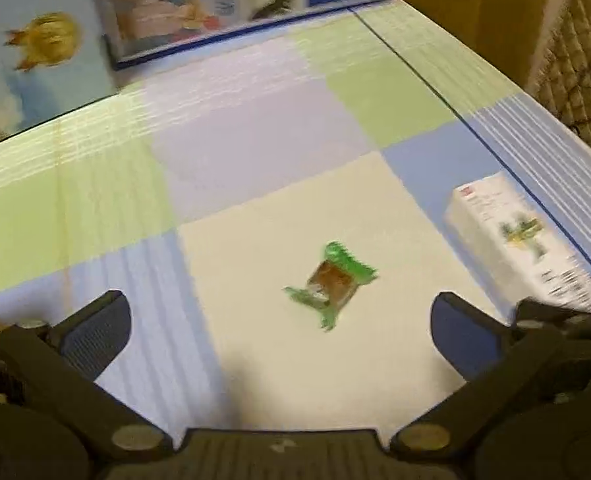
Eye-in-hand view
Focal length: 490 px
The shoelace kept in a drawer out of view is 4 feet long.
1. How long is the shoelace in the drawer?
The shoelace is 4 feet long.
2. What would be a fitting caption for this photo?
A robot gripper reaches toward a small item on a pastel checked cloth.
3. Estimate how far the green candy at (331, 282) lies from the point at (469, 104) in the physical scene. I need it in millimeters. Roughly is fine.
171
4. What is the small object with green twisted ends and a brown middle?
A wrapped candy
5. Which is nearer to the camera, would you say: the point at (469, 104) or the point at (154, 338)?
point at (154, 338)
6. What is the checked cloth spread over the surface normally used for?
Covering and protecting a table
7. How far does the camera sit from the green candy at (331, 282) in millimeters? Roughly is fine.
243
